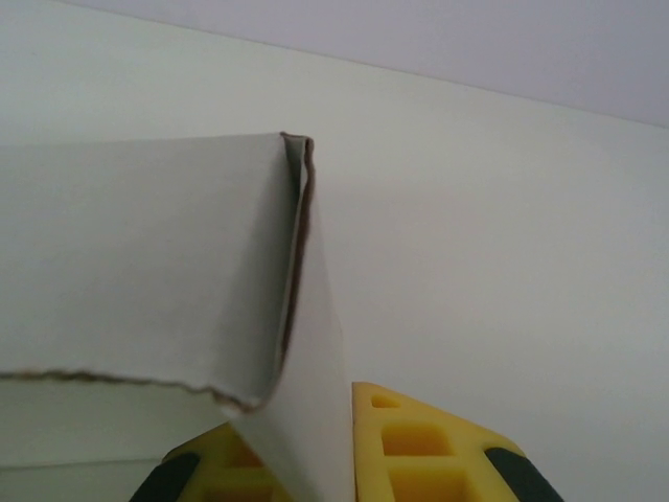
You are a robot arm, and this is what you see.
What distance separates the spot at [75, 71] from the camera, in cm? Roughly 36.8 centimetres from the viewpoint.
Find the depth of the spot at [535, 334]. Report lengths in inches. The camera is 11.8 inches from the spot at [535, 334].
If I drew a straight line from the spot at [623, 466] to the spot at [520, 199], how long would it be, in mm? Estimated: 222 millimetres.
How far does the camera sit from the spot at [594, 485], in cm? Maybe 24.6 centimetres.
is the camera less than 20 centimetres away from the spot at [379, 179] No
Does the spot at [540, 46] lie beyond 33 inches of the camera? No
